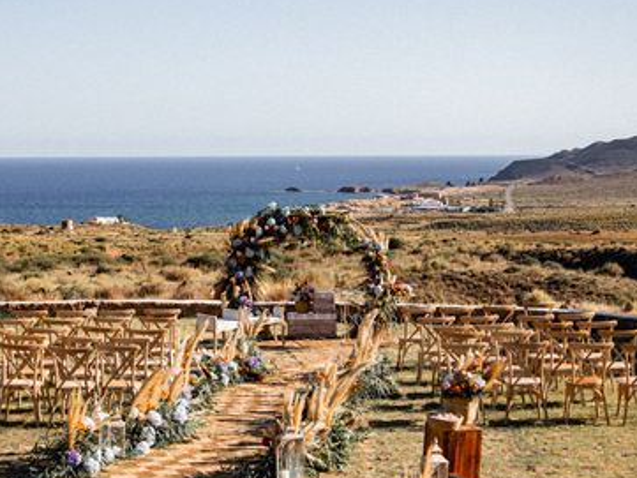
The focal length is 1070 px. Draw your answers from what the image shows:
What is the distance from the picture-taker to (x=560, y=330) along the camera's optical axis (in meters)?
14.5

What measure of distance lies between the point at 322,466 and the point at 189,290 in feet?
49.4

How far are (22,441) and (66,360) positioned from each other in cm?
215

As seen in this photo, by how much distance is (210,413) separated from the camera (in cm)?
1229

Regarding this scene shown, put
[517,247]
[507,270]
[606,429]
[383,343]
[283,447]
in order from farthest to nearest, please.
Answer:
[517,247], [507,270], [383,343], [606,429], [283,447]

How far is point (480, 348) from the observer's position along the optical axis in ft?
44.1

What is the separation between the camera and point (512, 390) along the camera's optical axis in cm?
1264

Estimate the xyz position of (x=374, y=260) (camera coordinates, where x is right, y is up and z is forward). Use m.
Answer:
(0.98, -0.37, 18.63)

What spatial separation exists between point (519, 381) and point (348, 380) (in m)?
2.72

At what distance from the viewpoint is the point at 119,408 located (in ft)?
35.9

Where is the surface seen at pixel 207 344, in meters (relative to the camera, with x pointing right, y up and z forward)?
(-1.76, -1.67, 16.85)

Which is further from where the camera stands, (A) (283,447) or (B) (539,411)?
(B) (539,411)

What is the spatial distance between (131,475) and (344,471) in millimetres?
1959

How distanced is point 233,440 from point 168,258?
28.2 meters

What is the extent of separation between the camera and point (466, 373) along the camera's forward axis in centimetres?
1077

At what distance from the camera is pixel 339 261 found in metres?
38.9

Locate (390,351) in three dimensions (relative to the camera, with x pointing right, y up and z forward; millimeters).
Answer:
(1186, -1853, 17517)

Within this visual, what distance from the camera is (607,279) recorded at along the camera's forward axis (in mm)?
36334

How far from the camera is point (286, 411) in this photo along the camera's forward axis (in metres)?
9.82

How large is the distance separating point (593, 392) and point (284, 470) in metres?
5.38

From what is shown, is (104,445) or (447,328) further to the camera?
(447,328)

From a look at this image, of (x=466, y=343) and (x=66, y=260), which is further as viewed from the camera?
(x=66, y=260)

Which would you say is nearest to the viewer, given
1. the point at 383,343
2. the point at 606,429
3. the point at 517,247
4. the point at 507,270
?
the point at 606,429
